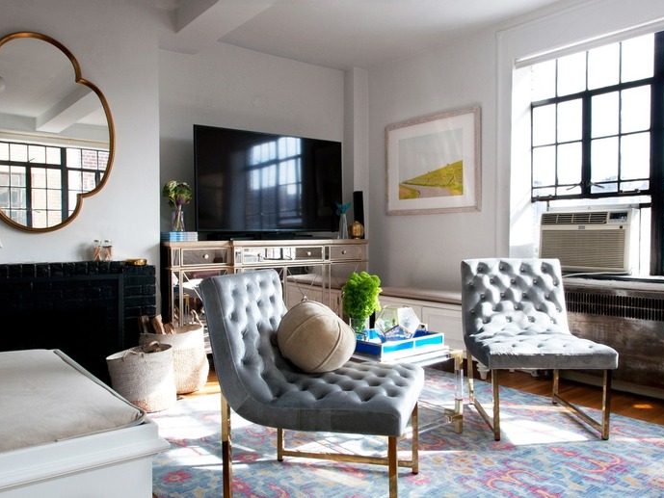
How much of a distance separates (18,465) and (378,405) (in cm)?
97

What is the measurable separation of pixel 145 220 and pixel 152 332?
756 millimetres

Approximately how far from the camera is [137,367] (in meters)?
2.93

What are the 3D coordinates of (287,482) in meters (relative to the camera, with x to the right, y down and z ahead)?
(-0.17, 0.89, 2.11)

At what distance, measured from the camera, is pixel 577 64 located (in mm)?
3838

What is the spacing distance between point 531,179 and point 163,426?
3.03 metres

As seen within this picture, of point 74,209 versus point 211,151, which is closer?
point 74,209

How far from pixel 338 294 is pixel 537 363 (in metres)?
2.27

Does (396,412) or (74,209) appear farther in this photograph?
(74,209)

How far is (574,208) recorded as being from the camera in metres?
3.75

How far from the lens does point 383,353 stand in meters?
2.33

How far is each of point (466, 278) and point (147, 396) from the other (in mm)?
1813

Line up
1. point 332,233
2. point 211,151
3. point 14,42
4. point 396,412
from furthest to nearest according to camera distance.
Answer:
point 332,233, point 211,151, point 14,42, point 396,412

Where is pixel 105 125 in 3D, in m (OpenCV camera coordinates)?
(-1.41, -0.77, 3.45)

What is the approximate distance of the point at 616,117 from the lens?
143 inches

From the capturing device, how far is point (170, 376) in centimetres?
306

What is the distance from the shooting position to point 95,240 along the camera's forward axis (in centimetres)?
342

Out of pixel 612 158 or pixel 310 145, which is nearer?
pixel 612 158

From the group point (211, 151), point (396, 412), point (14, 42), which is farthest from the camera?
point (211, 151)

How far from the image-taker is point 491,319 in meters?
2.87

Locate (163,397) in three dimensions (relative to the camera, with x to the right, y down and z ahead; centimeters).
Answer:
(-92, 81, 301)

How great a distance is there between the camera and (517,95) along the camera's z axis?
13.0 ft

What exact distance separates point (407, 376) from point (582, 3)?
112 inches
